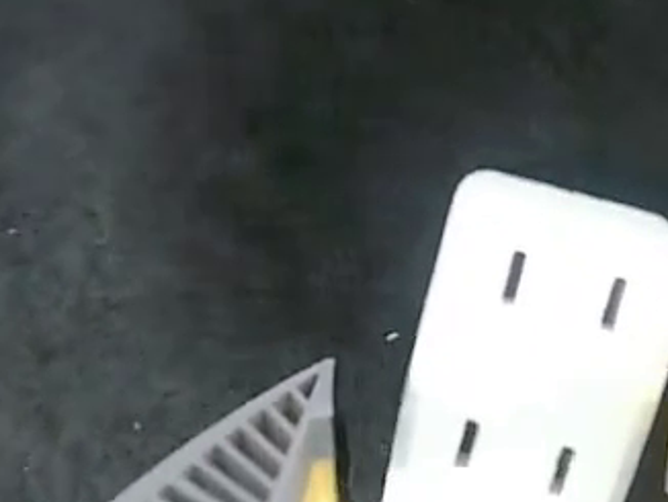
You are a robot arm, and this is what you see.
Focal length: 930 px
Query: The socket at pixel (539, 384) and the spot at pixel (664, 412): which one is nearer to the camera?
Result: socket at pixel (539, 384)
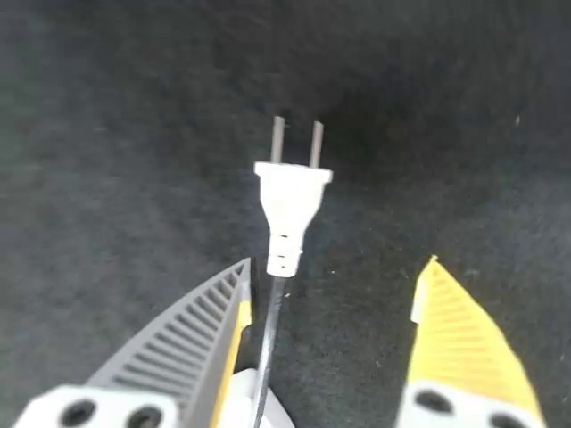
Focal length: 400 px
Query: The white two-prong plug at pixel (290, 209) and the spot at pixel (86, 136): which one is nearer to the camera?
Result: white two-prong plug at pixel (290, 209)
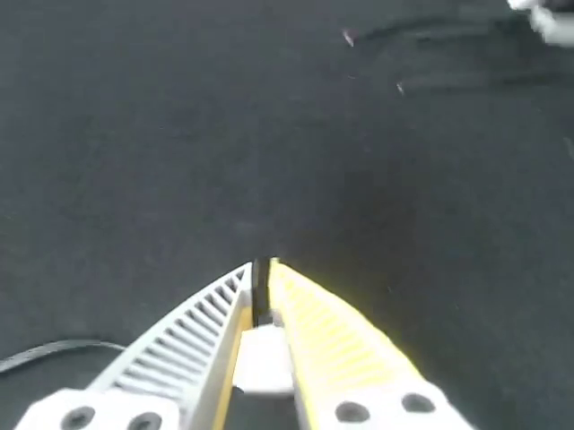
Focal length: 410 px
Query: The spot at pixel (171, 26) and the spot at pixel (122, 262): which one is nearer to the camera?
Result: spot at pixel (122, 262)
